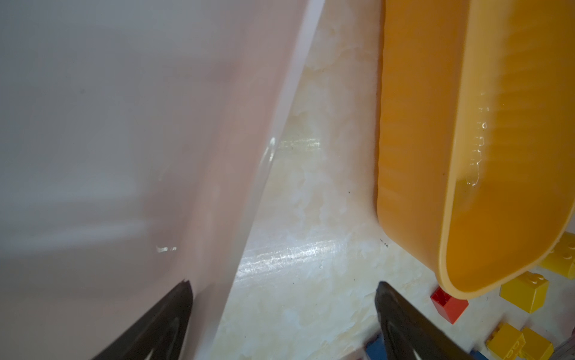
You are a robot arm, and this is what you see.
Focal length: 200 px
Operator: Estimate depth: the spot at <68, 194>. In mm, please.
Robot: 102 mm
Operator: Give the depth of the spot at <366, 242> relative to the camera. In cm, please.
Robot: 18.2 cm
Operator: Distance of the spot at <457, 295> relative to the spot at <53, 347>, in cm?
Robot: 25.2 cm
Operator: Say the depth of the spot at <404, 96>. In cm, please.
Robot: 12.9 cm
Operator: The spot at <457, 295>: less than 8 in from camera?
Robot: Yes
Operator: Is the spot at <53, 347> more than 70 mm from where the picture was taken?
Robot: Yes
